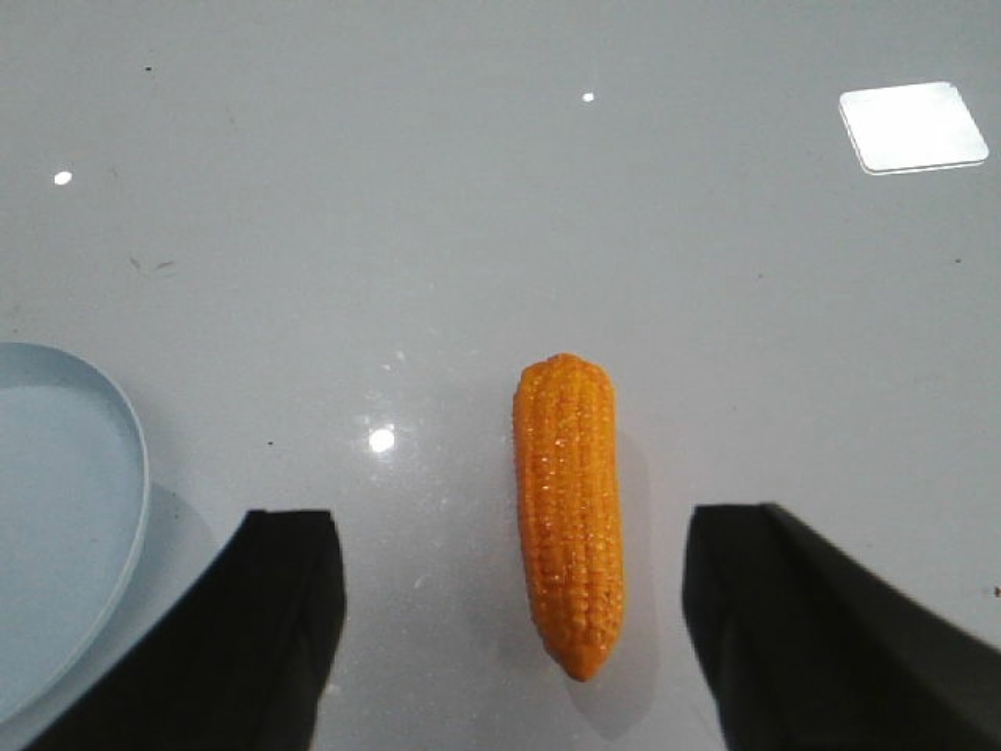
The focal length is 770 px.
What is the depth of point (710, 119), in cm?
49.4
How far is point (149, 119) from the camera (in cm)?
56.9
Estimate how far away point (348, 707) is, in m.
0.32
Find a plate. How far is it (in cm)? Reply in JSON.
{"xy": [74, 465], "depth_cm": 40.1}
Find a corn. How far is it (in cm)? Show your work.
Pixel: (565, 399)
Opposite edges: (560, 354), (578, 679)
Size in pixels = √((578 - 560)² + (679 - 354)²) = 325 px
Real size ≈ 13.7 cm
Depth = focal length × real size / size in pixels = 770 × 13.7 / 325 = 32.5 cm
